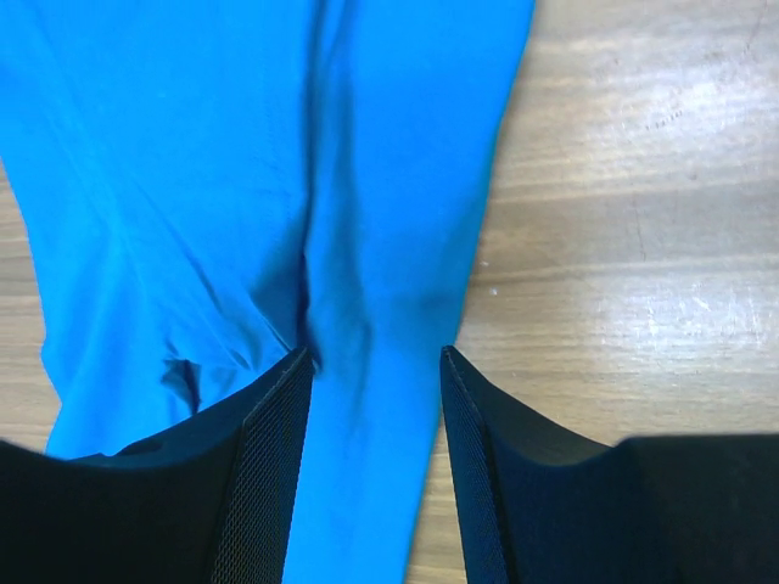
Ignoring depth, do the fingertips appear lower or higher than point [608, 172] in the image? lower
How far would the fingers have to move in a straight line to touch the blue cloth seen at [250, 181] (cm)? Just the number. 8.1
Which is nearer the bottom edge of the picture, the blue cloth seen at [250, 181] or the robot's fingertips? the robot's fingertips
